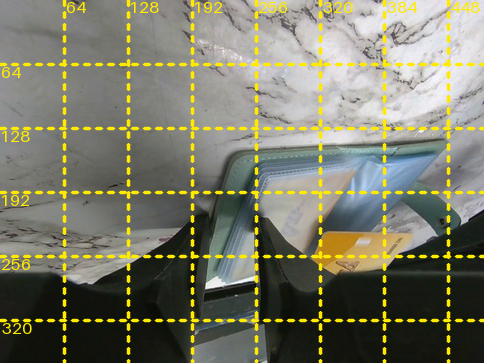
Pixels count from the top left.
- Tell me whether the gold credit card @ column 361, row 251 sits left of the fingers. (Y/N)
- N
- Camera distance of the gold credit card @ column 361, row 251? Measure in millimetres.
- approximately 195 millimeters
